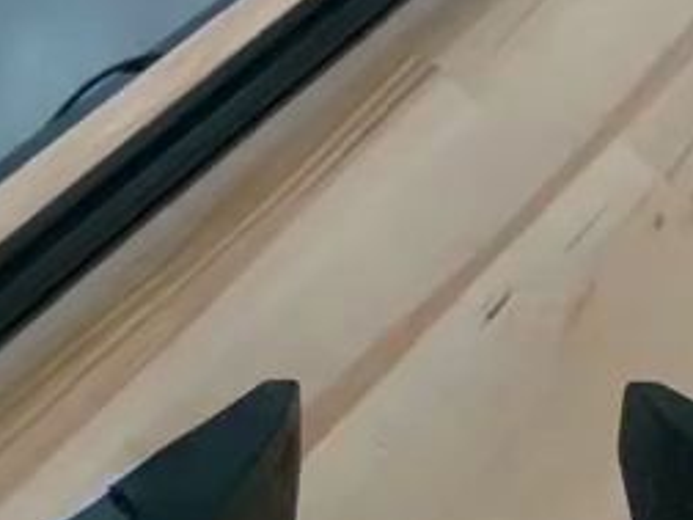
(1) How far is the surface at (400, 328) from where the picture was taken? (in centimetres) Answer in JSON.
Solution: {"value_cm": 30.9}
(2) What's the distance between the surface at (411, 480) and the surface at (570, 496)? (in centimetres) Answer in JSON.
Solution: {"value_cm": 5.4}
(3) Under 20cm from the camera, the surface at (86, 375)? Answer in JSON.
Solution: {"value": false}
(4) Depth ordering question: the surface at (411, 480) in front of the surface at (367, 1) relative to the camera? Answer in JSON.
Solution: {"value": true}
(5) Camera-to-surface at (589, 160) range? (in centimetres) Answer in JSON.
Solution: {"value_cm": 33.7}
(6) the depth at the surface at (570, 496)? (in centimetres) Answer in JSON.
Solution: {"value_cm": 29.2}
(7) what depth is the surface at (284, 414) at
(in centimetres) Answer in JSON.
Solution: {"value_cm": 9.4}
